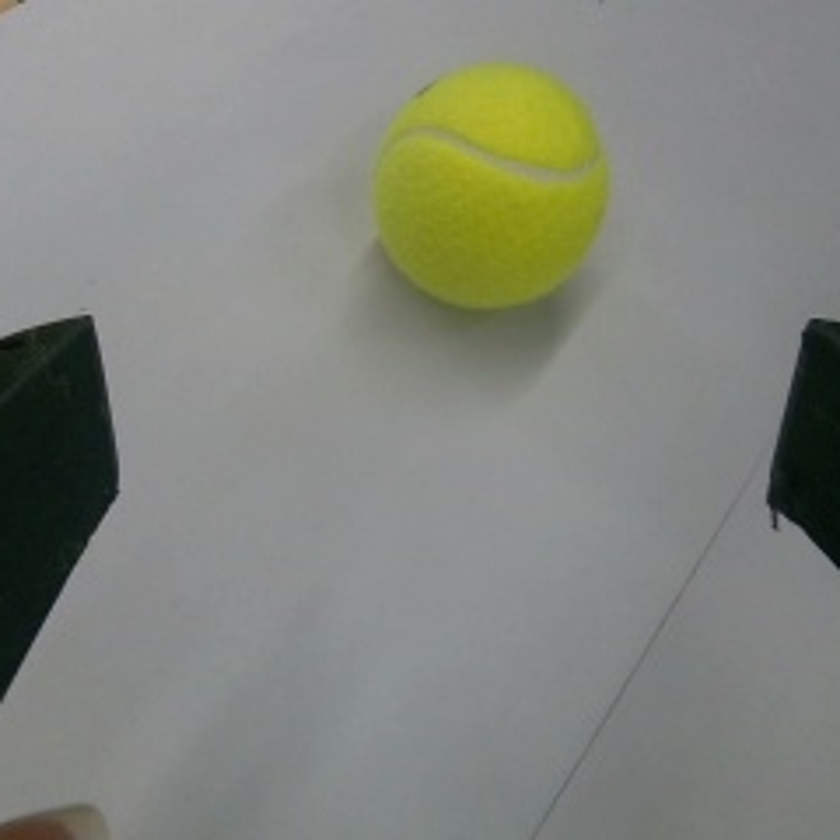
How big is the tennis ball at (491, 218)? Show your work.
True span ≈ 6.3 cm
Endpoints: (491, 64), (491, 306)
Span in pixels = 306 - 64 = 242 px
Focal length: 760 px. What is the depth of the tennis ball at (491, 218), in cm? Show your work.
Distance = focal length × true span / span in pixels = 760 × 6.3 / 242 = 19.8 cm
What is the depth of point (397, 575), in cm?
20.0
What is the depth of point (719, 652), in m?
0.20
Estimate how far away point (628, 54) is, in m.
0.31
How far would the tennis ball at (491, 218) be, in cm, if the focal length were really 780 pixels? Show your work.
Distance = focal length × true span / span in pixels = 780 × 6.3 / 242 = 20.3 cm
